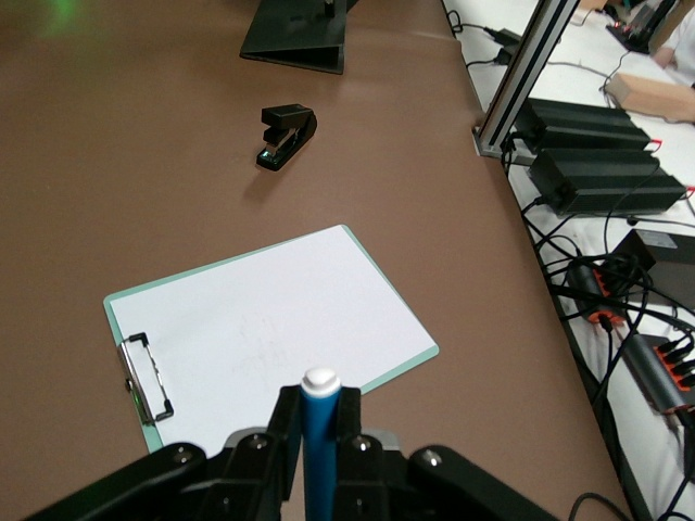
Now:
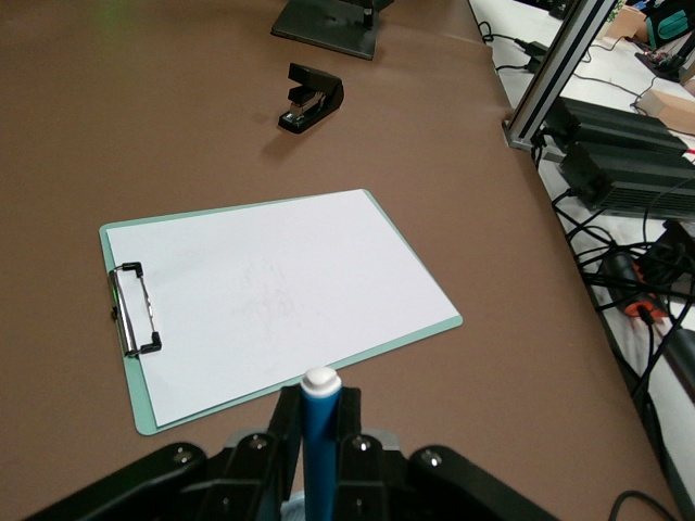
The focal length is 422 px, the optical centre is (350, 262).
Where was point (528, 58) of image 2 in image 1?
[498, 47]
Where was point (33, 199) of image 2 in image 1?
[38, 278]
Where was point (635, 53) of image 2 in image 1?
[606, 25]
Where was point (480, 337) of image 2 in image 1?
[455, 363]
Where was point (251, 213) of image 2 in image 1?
[239, 265]
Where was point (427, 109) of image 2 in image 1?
[399, 124]
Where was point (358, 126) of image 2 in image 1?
[333, 154]
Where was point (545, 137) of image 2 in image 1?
[515, 140]
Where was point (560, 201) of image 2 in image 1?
[529, 210]
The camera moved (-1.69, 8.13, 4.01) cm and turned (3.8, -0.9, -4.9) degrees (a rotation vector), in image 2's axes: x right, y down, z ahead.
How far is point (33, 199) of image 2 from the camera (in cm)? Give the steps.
Same point in image 1: (38, 278)
Lens distortion: small
With the camera's turn undone = (38, 278) rotated by (-3.8, 0.9, 4.9) degrees = (46, 279)
Shift in y = 279 - 199 = 80 px
Pixels from centre = 279 - 262 = 17 px
Depth = (focal length * move down - pixels from centre * move ahead) / shift = (422 * 8.13 - 17 * 4.01) / 80 = (3430.86 - 68.17) / 80 = 3362.69 / 80 = 42.0 cm
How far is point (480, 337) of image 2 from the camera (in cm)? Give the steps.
Same point in image 1: (455, 363)
Lens distortion: small
With the camera's turn undone = (455, 363) rotated by (-3.8, 0.9, 4.9) degrees = (454, 403)
Shift in y = 403 - 337 = 66 px
Pixels from centre = 403 - 262 = 141 px
Depth = (focal length * move down - pixels from centre * move ahead) / shift = (422 * 8.13 - 141 * 4.01) / 66 = (3430.86 - 565.41) / 66 = 2865.45 / 66 = 43.4 cm
